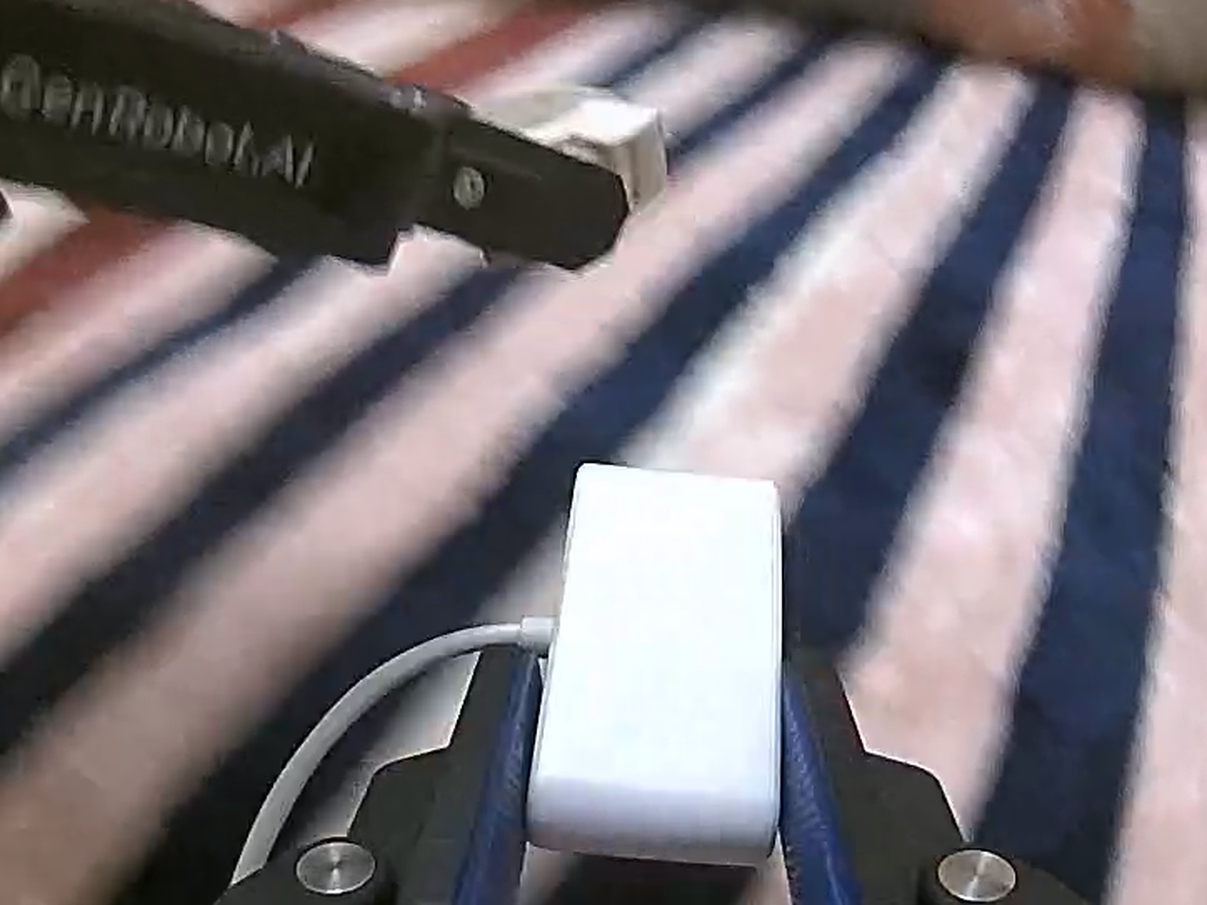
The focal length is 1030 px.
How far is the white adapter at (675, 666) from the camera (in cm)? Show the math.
Physical size ≈ 2.5 cm
Endpoints: (551, 655), (778, 676)
Size in the image = √((778 - 551)² + (676 - 655)²) = 228 px
Distance = focal length · physical size / size in the image = 1030 · 2.5 / 228 = 11.3 cm
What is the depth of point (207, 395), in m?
0.284
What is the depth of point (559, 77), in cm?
51.2
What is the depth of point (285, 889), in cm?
7.4
